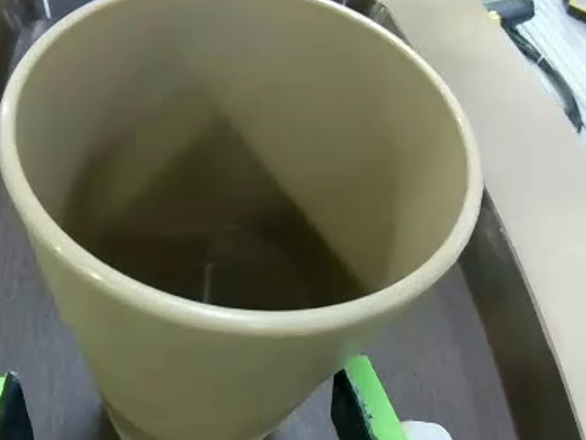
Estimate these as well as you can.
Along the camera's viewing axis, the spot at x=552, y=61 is 79.0 cm out.
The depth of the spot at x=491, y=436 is 24.2 cm.
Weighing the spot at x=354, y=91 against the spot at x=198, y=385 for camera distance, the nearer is the spot at x=198, y=385.
